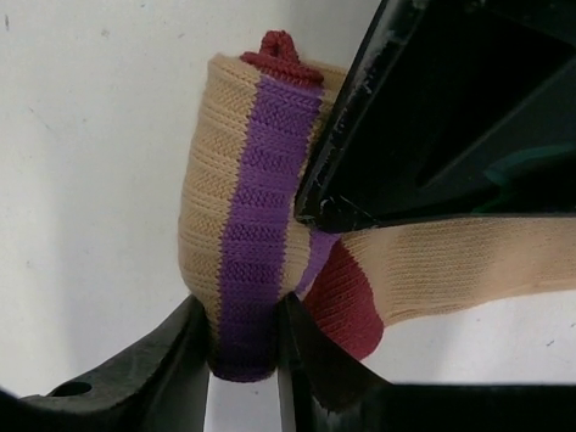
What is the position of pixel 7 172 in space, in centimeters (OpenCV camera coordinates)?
(-8.8, -1.4, 14.6)

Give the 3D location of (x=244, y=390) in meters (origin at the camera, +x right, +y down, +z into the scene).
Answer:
(-0.017, 0.067, 0.180)

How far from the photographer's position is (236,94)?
0.110 metres

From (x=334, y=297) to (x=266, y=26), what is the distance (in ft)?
0.268

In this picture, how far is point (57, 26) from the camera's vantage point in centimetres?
13.1

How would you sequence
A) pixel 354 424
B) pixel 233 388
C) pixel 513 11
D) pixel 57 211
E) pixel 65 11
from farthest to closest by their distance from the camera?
pixel 233 388, pixel 57 211, pixel 65 11, pixel 513 11, pixel 354 424

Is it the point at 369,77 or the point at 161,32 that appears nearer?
the point at 369,77

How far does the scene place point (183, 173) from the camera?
5.83 inches

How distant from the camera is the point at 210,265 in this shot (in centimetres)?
12.1

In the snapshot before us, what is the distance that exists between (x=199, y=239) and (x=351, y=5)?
7.6 centimetres

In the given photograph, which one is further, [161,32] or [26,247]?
[26,247]

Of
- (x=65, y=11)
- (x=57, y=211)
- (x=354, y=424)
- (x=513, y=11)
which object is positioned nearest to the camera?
(x=354, y=424)

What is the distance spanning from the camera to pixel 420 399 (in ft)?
0.109

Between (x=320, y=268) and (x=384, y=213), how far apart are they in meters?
0.029

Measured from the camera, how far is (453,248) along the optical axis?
0.153m

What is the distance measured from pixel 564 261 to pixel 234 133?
11.8cm

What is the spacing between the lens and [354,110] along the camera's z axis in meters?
0.090

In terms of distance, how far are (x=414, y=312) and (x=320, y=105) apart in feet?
0.279

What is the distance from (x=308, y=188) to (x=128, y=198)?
0.216 feet

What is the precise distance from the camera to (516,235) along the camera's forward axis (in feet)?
0.498

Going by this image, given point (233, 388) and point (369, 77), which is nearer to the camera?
point (369, 77)

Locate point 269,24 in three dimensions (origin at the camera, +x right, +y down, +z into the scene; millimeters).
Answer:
(-5, -53, 134)

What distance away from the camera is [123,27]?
13.2cm
